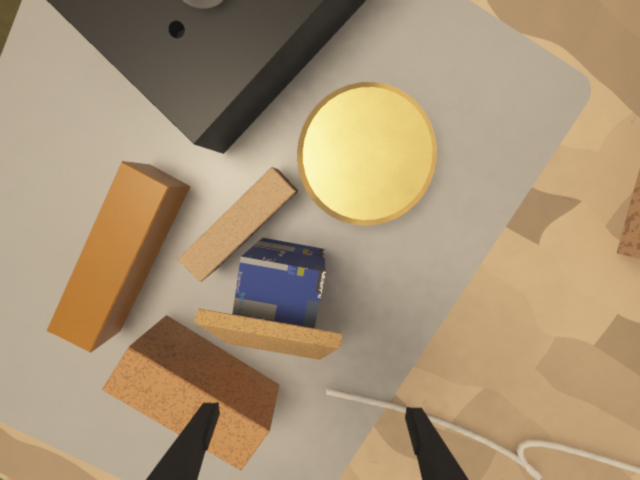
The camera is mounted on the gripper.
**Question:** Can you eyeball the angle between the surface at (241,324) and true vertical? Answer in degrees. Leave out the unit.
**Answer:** 59

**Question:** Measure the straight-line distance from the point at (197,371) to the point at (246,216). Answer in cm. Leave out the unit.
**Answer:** 10.7

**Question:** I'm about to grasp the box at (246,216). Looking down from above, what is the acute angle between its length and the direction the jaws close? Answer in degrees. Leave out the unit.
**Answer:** 45

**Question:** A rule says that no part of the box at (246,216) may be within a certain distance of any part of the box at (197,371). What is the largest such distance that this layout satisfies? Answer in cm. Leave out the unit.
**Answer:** 5.1

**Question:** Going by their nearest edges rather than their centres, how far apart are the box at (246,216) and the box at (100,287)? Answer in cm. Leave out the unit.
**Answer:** 2.3

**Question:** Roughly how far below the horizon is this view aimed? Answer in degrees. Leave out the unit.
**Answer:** 81

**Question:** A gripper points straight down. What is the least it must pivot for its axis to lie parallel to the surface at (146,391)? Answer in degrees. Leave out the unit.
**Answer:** 90

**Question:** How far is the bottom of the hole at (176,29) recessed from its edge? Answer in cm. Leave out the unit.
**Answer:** 1.0

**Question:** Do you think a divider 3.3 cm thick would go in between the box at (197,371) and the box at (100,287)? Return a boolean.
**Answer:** False

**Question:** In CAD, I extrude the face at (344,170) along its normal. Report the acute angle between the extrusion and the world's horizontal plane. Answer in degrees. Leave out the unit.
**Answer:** 90

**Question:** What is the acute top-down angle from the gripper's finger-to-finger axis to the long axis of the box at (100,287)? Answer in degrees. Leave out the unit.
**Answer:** 62

